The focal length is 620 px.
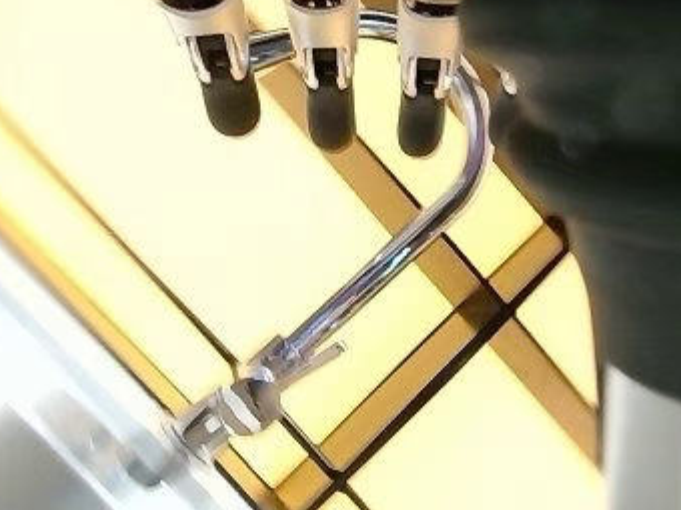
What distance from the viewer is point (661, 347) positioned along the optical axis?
70 mm

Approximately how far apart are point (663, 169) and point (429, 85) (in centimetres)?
13.9

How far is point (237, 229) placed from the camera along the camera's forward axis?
639 millimetres

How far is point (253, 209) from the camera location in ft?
2.109

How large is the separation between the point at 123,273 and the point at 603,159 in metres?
0.600

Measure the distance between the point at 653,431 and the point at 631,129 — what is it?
3.8cm

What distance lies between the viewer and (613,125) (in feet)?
0.204

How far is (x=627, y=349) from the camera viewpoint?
0.239 ft

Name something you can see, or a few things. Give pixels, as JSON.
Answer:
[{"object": "tap", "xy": [375, 265]}]

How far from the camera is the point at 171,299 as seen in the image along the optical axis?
24.50 inches

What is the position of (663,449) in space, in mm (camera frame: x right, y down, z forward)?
(40, 24, 75)

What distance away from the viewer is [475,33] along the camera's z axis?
2.66 inches

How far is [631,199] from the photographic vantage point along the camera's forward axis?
0.063m

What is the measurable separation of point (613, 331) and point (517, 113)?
0.028m

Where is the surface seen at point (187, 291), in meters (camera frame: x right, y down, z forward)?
(-0.150, 0.036, 0.625)
